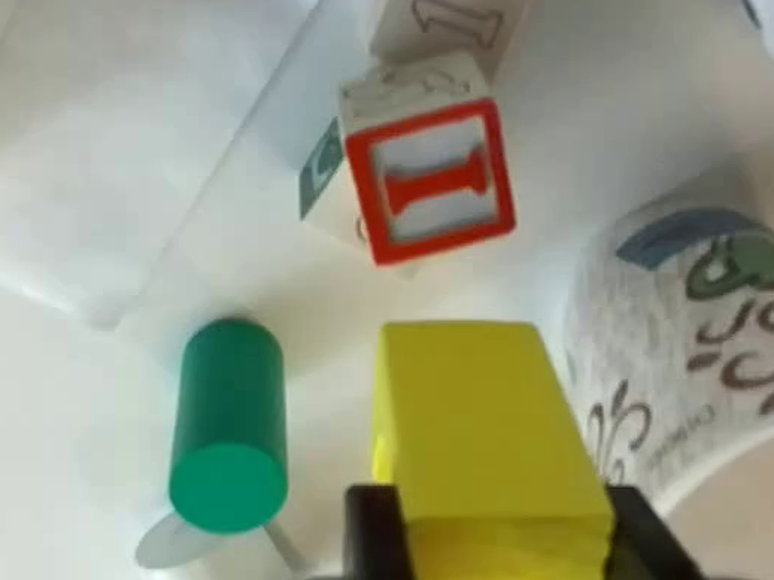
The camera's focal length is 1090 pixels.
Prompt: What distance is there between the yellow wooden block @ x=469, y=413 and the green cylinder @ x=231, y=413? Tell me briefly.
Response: 9.6 cm

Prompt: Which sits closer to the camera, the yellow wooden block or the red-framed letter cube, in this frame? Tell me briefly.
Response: The yellow wooden block, it seems.

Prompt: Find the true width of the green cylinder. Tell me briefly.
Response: 2.7 cm wide.

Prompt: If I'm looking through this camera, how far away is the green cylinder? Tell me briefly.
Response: About 25.9 cm from the camera.

